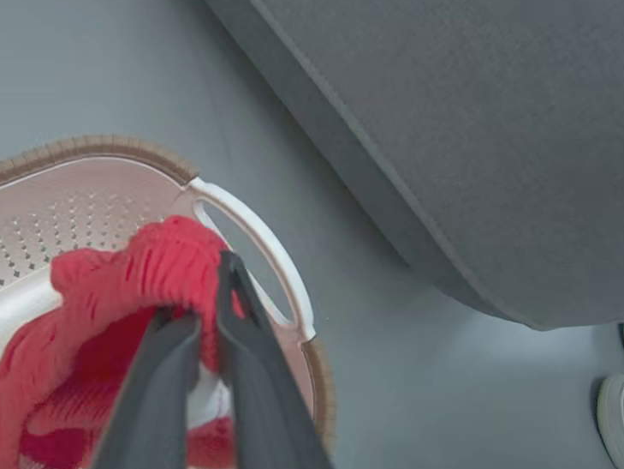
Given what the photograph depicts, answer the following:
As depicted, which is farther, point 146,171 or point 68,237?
point 68,237

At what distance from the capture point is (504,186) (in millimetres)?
299

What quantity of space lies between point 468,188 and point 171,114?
0.28 metres

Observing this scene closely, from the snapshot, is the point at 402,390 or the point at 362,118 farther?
the point at 402,390

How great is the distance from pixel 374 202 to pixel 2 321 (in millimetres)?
326

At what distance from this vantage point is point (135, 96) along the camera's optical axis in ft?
1.30

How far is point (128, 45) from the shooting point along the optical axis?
41.1cm

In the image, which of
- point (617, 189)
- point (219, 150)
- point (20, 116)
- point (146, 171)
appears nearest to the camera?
point (146, 171)

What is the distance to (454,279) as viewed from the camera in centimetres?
37.4

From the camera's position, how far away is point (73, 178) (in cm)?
22.9

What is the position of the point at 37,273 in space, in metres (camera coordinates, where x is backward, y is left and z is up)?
(-0.285, 0.209, -0.030)

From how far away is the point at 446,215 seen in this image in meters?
0.34

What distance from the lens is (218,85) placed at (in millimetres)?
452

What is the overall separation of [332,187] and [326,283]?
0.11m

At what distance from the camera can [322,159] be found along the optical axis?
0.49m

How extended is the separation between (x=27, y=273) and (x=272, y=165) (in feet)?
0.87

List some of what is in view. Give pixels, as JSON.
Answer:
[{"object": "white handle", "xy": [262, 241]}]

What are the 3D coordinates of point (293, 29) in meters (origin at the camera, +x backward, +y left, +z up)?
(-0.346, 0.015, 0.168)
